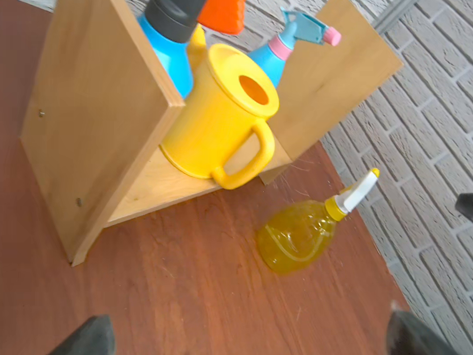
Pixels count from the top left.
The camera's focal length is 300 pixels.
A laser rangefinder at the camera fires one pulse that strikes both the yellow watering can at column 231, row 102 and the yellow bottle at column 293, row 239. Does the reflection off the yellow watering can at column 231, row 102 come back later?
a. yes
b. no
=> b.
From the camera's point of view, which way should the gripper move to get away from the yellow bottle at column 293, row 239, right or left?
a. left
b. right
=> a.
